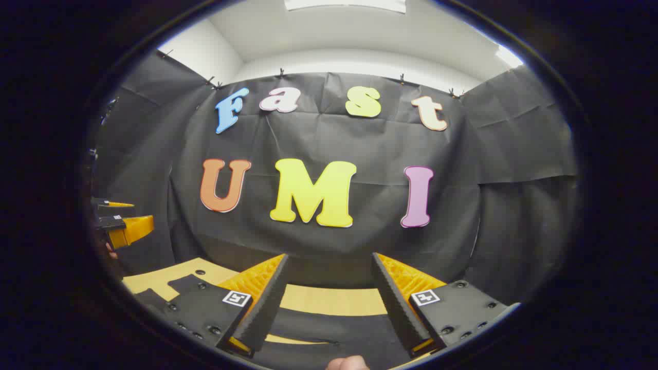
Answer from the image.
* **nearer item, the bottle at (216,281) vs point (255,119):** not in this picture
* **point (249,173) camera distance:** 713 mm
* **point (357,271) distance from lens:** 664 mm
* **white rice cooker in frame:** no
